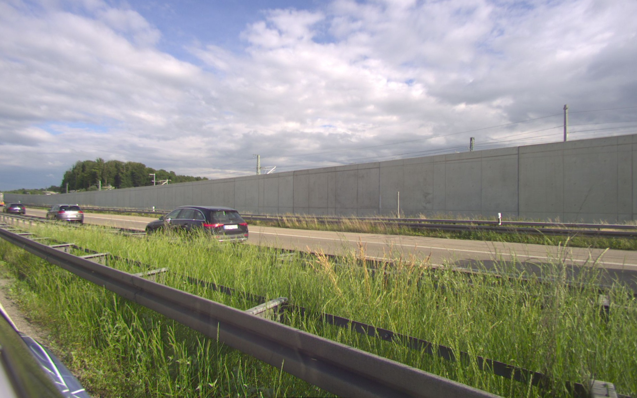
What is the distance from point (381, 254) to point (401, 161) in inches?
672

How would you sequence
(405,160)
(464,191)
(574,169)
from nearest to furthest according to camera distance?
(574,169) < (464,191) < (405,160)

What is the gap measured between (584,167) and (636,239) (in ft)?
23.2

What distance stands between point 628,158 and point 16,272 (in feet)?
84.1

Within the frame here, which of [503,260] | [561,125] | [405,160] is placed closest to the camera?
[503,260]

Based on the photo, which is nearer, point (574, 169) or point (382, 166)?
point (574, 169)

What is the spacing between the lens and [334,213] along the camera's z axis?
30.4m

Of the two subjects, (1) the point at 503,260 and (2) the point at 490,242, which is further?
(2) the point at 490,242

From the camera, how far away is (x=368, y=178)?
28.1 metres

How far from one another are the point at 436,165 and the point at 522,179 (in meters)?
5.54

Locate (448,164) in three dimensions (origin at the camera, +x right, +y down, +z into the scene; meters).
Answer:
(9.69, -2.32, 23.83)

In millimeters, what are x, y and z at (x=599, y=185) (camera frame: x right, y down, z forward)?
(15879, -677, 18425)

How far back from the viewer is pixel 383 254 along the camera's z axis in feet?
34.3

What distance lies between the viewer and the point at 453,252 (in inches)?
437

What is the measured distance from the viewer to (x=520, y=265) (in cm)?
869

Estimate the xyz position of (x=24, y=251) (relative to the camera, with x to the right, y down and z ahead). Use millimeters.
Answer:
(-7267, 1318, 8328)

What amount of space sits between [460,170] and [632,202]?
8.99m

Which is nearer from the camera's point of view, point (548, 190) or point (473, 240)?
point (473, 240)

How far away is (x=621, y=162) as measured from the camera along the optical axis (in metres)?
17.8

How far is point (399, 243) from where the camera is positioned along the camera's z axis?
14.0 meters

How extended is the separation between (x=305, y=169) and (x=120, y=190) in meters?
45.0

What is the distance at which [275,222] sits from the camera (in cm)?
874

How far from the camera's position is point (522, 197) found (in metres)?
20.8
